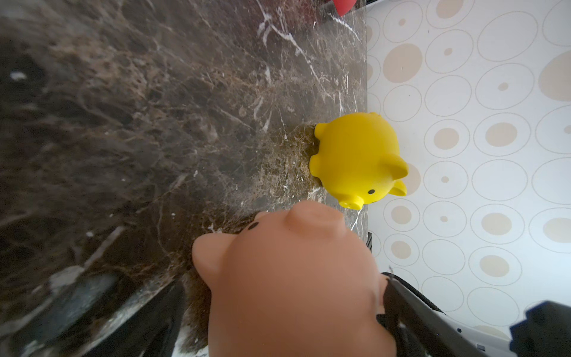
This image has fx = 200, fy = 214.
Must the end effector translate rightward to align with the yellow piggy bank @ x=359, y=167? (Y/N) Y.
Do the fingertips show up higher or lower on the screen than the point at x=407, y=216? Lower.
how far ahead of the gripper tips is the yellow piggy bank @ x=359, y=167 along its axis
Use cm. 14.3
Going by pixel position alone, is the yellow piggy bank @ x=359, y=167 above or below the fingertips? Above.
